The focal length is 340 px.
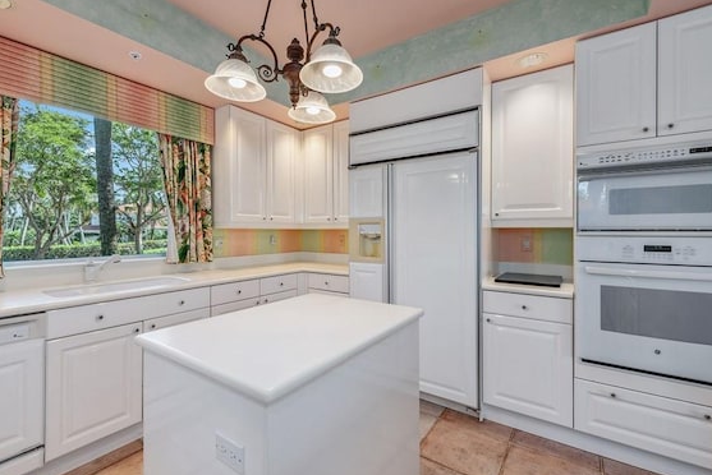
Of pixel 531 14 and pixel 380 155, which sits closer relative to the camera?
pixel 531 14

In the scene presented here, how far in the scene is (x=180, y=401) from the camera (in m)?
1.10

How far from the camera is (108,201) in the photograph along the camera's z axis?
8.48 feet

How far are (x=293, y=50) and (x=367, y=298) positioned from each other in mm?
1986

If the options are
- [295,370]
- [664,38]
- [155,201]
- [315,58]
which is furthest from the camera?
[155,201]

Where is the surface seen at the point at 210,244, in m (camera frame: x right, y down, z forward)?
(-1.35, 0.06, 3.07)

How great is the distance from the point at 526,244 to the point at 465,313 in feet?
2.86

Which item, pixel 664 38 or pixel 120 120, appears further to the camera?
pixel 120 120

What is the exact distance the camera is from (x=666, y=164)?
73.4 inches

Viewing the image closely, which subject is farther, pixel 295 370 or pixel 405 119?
pixel 405 119

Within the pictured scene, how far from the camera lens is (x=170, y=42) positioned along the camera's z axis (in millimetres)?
2138

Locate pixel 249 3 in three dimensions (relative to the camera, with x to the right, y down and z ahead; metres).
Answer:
(-0.70, -1.56, 2.17)

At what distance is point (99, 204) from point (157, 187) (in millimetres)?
465

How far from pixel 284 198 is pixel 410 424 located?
2.56 m

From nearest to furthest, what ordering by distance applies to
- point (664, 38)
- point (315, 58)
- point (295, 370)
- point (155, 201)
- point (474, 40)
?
1. point (295, 370)
2. point (315, 58)
3. point (664, 38)
4. point (474, 40)
5. point (155, 201)

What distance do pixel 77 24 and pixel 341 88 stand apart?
1.56 m

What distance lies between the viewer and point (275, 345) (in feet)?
3.85

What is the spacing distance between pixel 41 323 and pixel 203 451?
53.7 inches

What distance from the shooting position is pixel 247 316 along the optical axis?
5.02 ft

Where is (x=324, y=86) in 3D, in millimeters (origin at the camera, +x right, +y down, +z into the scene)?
(-144, -680, 1488)

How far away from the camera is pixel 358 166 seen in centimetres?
288

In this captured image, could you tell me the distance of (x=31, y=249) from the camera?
222cm

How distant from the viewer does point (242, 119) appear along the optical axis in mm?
3079
